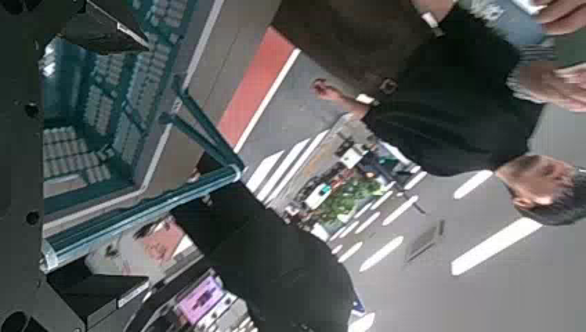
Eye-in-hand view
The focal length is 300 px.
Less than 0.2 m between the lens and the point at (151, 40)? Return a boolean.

false

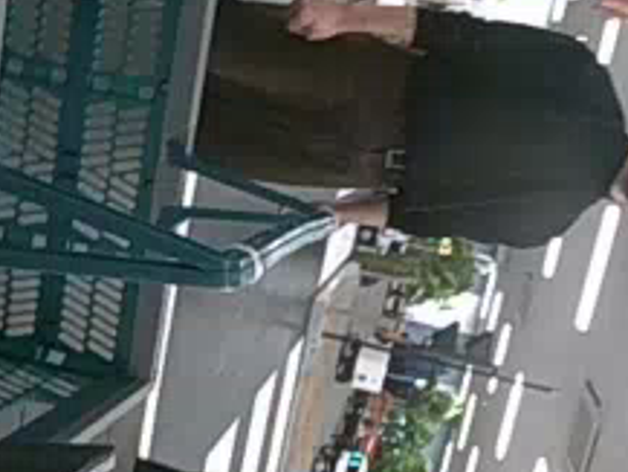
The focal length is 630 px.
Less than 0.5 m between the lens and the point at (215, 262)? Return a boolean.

true

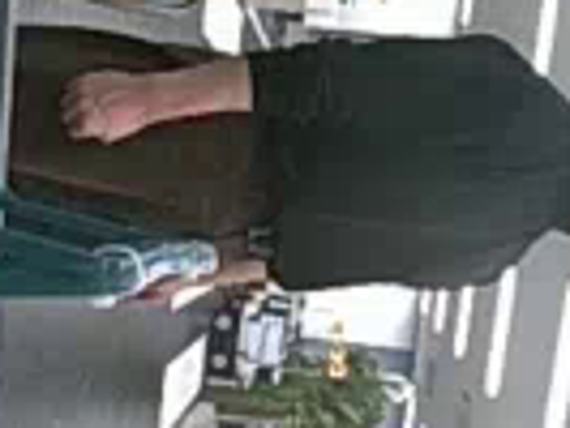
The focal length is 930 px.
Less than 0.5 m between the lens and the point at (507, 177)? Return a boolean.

false

